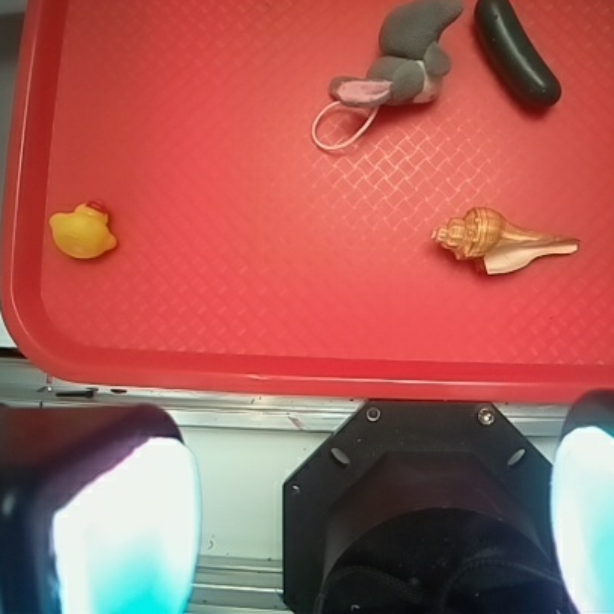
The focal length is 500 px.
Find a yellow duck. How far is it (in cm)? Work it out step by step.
Pixel: (83, 233)
Opposite edges: (53, 242), (108, 224)
Size in pixels = sqrt((108 - 53)**2 + (242 - 224)**2) = 58 px
Real size ~ 3.4 cm
Distance from the camera = focal length * real size / size in pixels = 500 * 3.4 / 58 = 29.3 cm
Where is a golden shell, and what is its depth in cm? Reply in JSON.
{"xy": [498, 239], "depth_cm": 28.0}
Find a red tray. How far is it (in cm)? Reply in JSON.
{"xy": [199, 313], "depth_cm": 29.6}
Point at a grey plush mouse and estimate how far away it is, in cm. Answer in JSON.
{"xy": [405, 59], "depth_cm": 27.7}
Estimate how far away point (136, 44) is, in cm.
30.7
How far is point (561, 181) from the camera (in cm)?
30.2
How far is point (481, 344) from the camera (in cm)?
29.5
